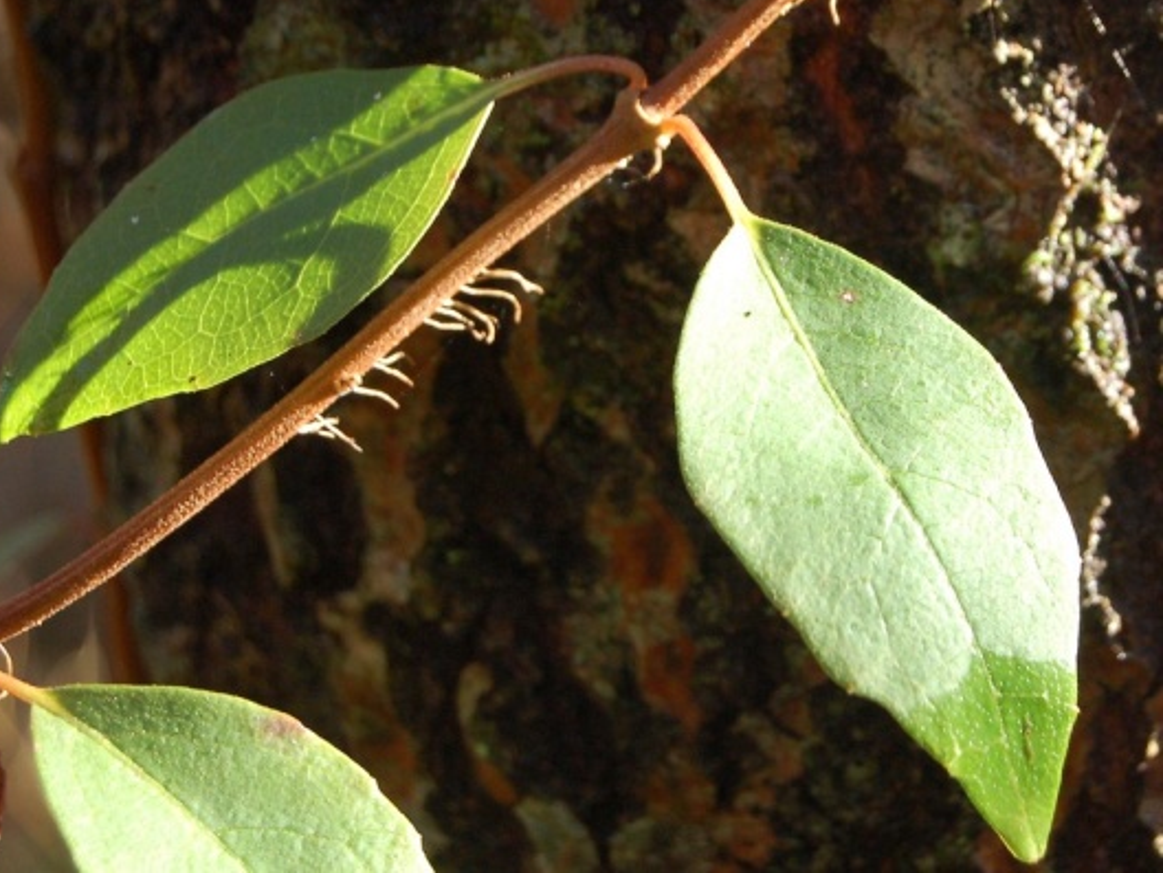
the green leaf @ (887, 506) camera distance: 195 millimetres
